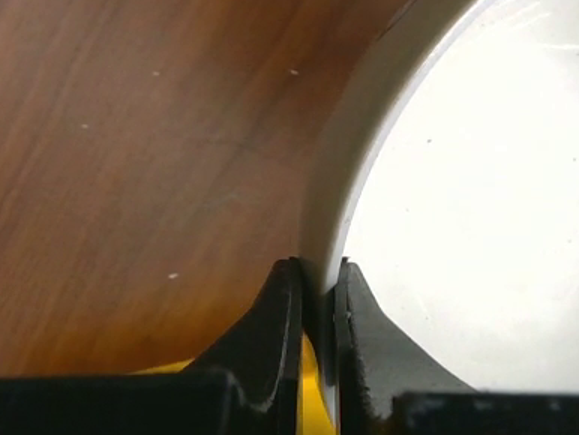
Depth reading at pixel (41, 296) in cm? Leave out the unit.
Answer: 37.2
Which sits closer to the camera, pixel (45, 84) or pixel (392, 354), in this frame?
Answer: pixel (392, 354)
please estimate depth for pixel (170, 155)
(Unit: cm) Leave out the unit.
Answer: 35.0
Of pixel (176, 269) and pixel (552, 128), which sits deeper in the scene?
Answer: pixel (176, 269)
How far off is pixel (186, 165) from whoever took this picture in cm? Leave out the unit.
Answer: 35.6
